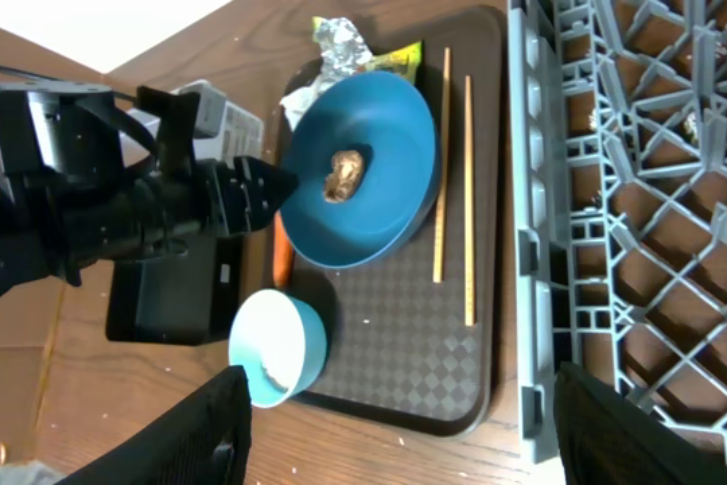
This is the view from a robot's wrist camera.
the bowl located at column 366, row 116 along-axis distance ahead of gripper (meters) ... 0.42
